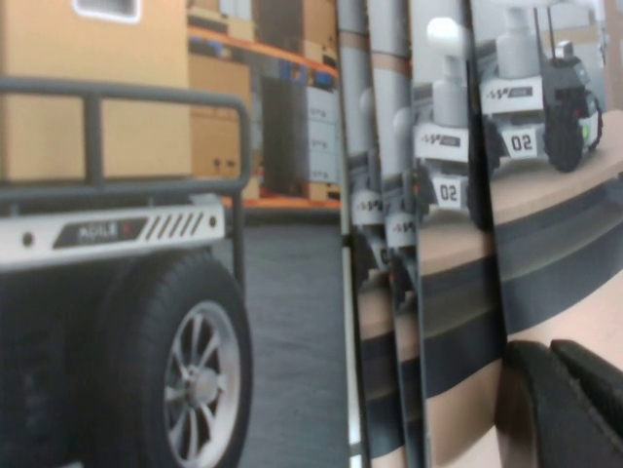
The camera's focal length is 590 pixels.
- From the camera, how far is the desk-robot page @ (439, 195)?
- 11.1 cm
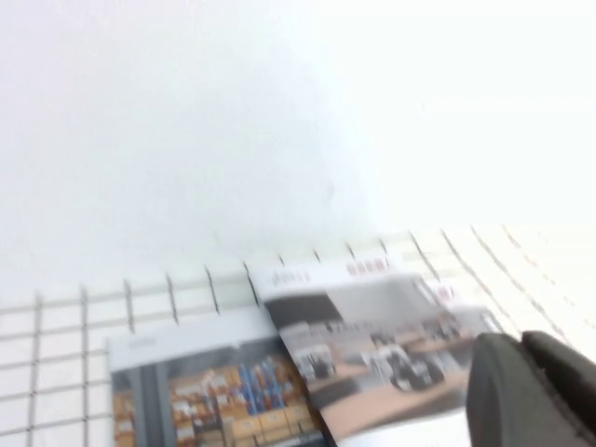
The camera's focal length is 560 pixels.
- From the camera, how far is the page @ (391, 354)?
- 59.9 cm
